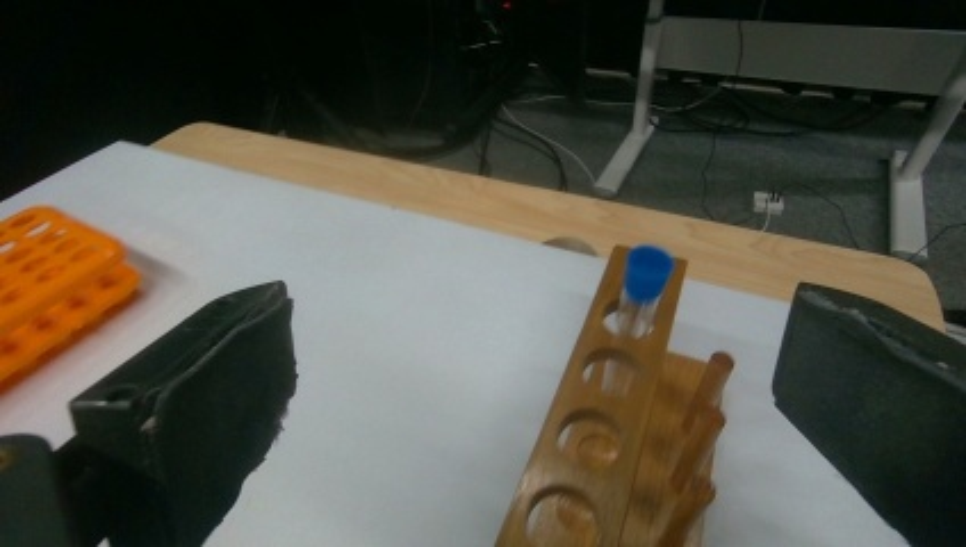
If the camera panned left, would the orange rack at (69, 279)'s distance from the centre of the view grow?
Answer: No
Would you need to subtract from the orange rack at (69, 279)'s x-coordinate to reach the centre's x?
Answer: No
